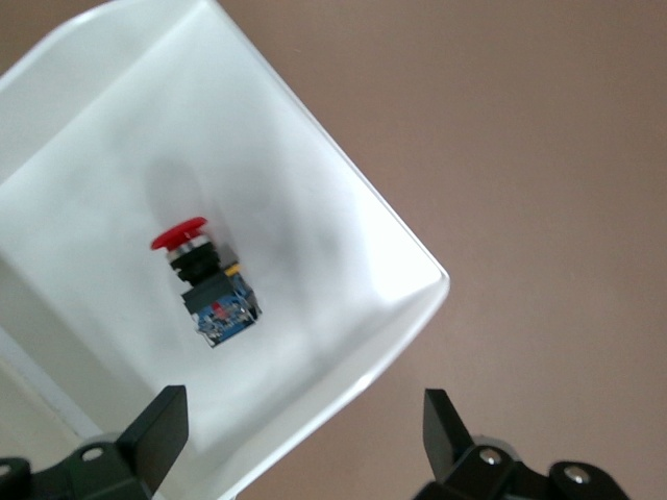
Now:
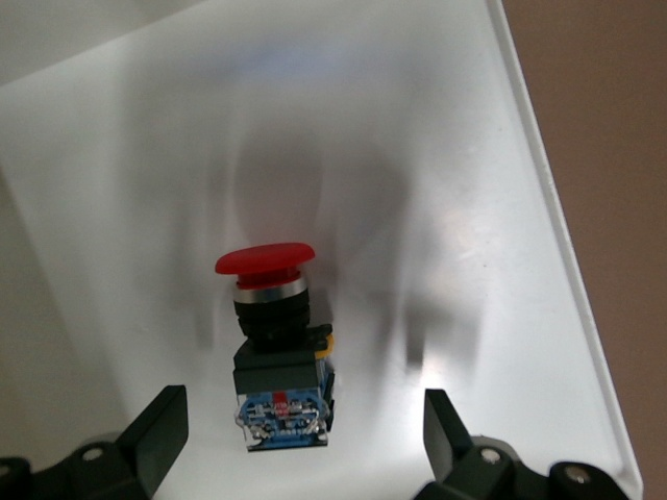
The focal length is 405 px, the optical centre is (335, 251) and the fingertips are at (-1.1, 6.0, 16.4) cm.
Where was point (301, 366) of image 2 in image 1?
[219, 282]
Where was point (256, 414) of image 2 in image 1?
[207, 322]
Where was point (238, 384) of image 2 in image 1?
[189, 309]
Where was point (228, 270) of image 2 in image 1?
[158, 245]
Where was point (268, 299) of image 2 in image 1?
[186, 252]
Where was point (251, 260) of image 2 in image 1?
[170, 235]
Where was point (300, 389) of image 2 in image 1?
[225, 296]
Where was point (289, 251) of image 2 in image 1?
[189, 223]
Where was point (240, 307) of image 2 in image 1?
[173, 264]
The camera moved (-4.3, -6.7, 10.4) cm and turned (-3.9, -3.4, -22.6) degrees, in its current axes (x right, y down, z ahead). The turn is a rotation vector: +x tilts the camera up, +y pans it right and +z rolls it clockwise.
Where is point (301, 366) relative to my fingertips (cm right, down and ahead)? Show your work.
In image 1: (219, 282)
Lens distortion: small
Corrected for the turn = (219, 282) rotated by (3.9, 3.4, 22.6) degrees = (246, 213)
Parallax in y = 213 - 366 = -153 px
Pixels from centre = 213 - 251 = -38 px
Depth = (focal length × move down - pixels from centre × move ahead) / parallax = (405 × (-6.7) - (-38) × 10.4) / (-153) = (-2713.5 - (-395.2)) / (-153) = -2318.3 / (-153) = 15.2 cm
Right of the camera = (x - centre x) × depth / focal length = (301 - 335) × 15.2 / 405 = -1.3 cm
Down from the camera = (y - centre y) × depth / focal length = (366 - 251) × 15.2 / 405 = 4.3 cm
From the fingertips = (right, down, depth) - fingertips = (-1.3, 4.3, 15.2) - (-1.1, 6.0, 16.4) = (-0.2, -1.7, -1.2) cm
Would the fingertips close on that exact spot? maybe
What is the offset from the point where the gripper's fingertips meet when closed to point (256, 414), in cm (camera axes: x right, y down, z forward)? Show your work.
In image 1: (207, 322)
Lens distortion: small
Corrected for the turn = (207, 322) rotated by (3.9, 3.4, 22.6) degrees = (221, 245)
Parallax in y = 245 - 414 = -169 px
Pixels from centre = 245 - 251 = -6 px
Depth = (focal length × move down - pixels from centre × move ahead) / parallax = (405 × (-6.7) - (-6) × 10.4) / (-169) = (-2713.5 - (-62.4)) / (-169) = -2651.1 / (-169) = 15.7 cm
Right of the camera = (x - centre x) × depth / focal length = (256 - 335) × 15.7 / 405 = -3.1 cm
Down from the camera = (y - centre y) × depth / focal length = (414 - 251) × 15.7 / 405 = 6.3 cm
From the fingertips = (right, down, depth) - fingertips = (-3.1, 6.3, 15.7) - (-1.1, 6.0, 16.4) = (-2.0, 0.3, -0.7) cm
Would the fingertips close on that exact spot? maybe
